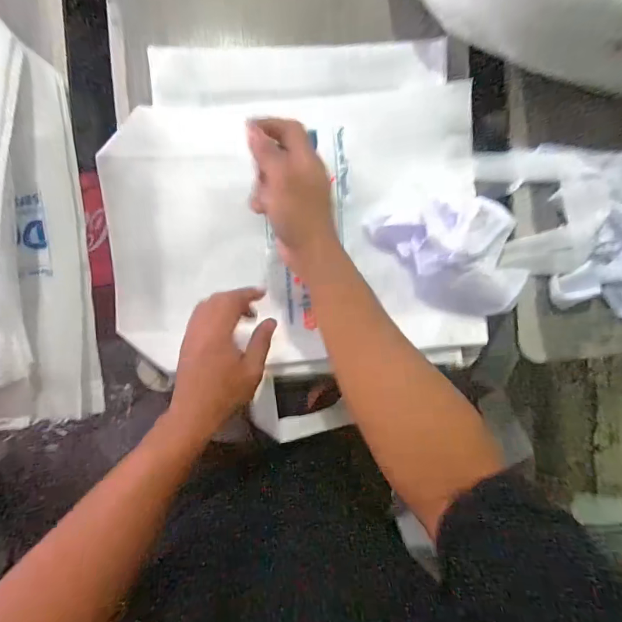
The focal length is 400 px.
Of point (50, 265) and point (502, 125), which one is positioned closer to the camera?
point (50, 265)

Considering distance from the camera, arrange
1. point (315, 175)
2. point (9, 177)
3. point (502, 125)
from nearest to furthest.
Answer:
1. point (315, 175)
2. point (9, 177)
3. point (502, 125)

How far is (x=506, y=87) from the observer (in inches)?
19.55

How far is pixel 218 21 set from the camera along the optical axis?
19.46 inches

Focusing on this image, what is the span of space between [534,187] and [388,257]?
7.53 inches

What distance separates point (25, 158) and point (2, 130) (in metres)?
0.033

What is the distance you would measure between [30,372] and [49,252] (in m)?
0.135

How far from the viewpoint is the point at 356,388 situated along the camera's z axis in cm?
32.5

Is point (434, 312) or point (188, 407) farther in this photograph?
point (434, 312)

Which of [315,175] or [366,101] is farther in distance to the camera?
[366,101]

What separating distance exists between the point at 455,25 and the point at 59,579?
62.3 centimetres

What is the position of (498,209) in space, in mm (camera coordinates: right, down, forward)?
(199, -107, 446)

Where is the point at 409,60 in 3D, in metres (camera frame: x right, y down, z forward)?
(0.109, -0.279, 0.469)

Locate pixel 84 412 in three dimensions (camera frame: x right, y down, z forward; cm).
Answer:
(-25.0, 11.2, 42.8)

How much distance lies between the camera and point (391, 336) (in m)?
0.320

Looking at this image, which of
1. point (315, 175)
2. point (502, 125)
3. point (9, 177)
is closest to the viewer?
point (315, 175)

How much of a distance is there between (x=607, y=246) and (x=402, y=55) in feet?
1.052

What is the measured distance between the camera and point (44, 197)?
0.429 m

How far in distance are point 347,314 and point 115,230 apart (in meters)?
0.275

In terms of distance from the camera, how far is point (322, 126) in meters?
0.465

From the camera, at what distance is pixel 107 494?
12.17 inches

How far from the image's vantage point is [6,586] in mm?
251

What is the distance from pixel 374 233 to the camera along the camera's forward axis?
18.36 inches
